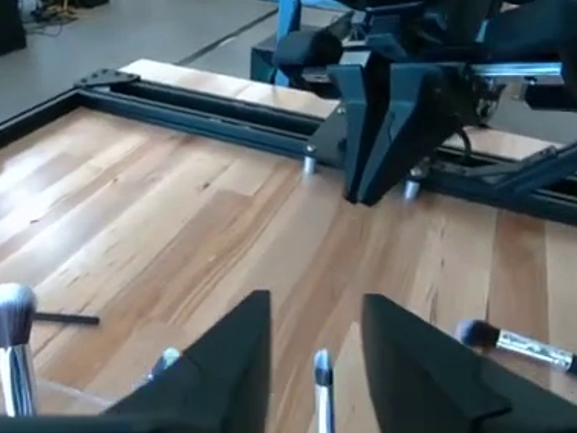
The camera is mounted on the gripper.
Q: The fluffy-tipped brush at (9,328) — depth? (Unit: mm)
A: 194 millimetres or so.
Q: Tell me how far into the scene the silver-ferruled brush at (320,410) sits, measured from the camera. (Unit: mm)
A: About 167 millimetres.
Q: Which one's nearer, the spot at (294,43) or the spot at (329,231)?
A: Looks like the spot at (294,43).
